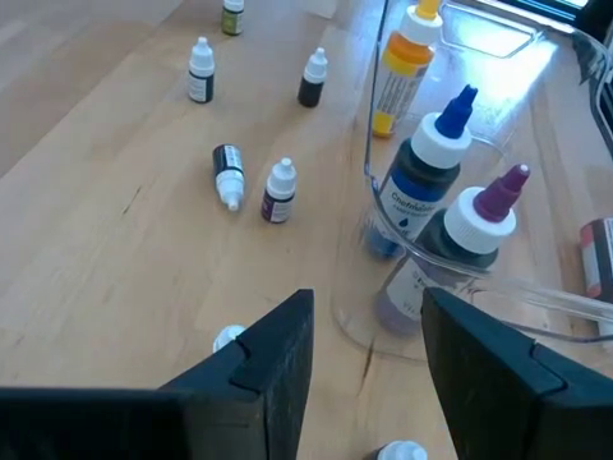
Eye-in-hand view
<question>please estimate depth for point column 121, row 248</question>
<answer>Point column 121, row 248 sits 239 mm from the camera.</answer>
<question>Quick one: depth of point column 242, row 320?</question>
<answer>The z-distance from the camera to point column 242, row 320 is 229 mm.</answer>
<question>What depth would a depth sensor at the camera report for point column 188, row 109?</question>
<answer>Point column 188, row 109 is at a depth of 322 mm.</answer>
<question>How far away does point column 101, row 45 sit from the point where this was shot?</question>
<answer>The z-distance from the camera to point column 101, row 45 is 347 mm.</answer>
